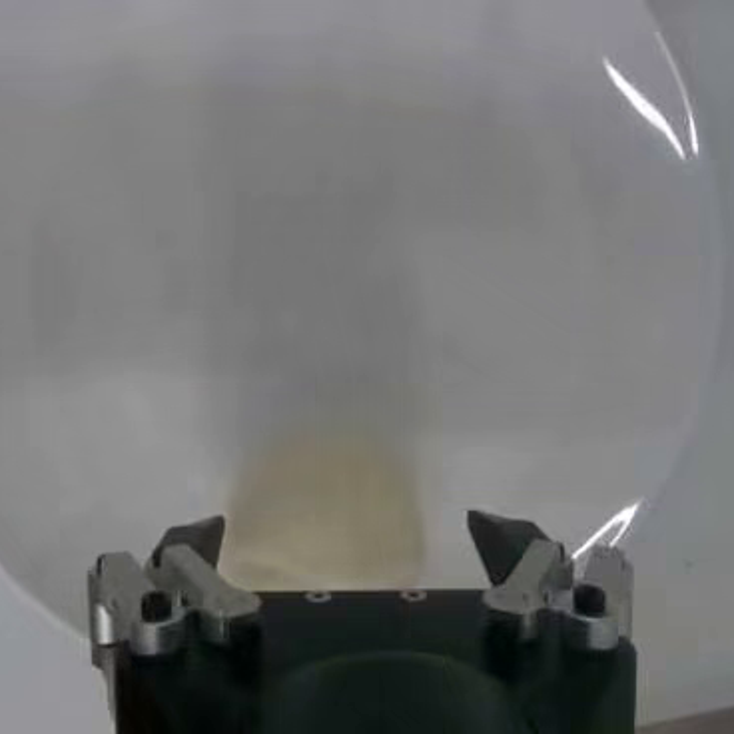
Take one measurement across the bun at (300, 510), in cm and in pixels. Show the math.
True size ≈ 8.2 cm
Edges: (226, 510), (421, 510)
Size in pixels = 421 - 226 = 195 px
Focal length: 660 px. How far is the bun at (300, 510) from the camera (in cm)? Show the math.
Distance = focal length × true size / size in pixels = 660 × 8.2 / 195 = 27.8 cm
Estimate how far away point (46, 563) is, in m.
0.238
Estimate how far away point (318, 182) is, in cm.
25.1
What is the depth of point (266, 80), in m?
0.241
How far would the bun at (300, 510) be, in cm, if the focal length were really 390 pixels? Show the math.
Distance = focal length × true size / size in pixels = 390 × 8.2 / 195 = 16.4 cm
